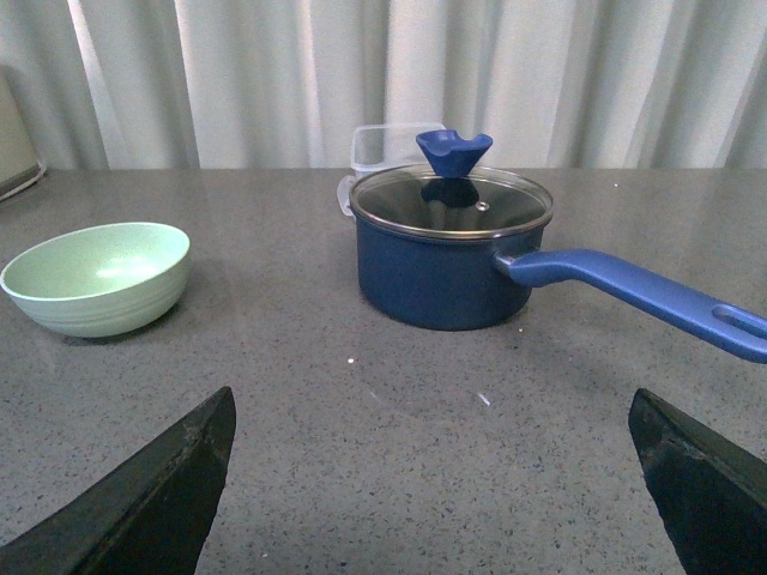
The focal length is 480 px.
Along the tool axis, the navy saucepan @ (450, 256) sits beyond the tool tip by 9.2 inches.
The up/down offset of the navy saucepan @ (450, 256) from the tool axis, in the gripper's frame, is 3.1 inches down.
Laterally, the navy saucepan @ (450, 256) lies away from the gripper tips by 1.5 inches right.
